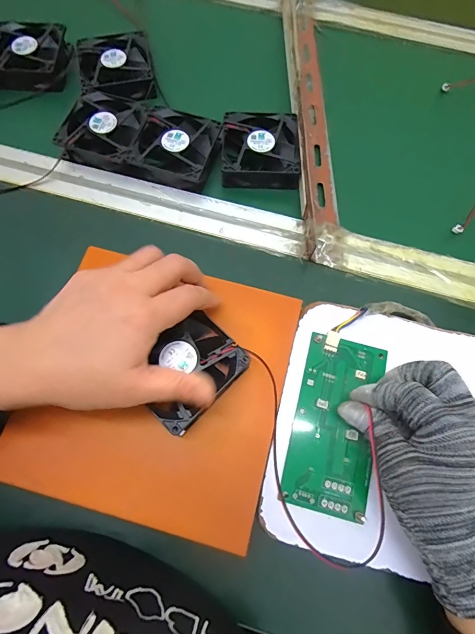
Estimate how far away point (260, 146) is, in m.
0.368
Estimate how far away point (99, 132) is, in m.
0.369
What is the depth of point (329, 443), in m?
0.279
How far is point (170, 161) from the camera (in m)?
0.366
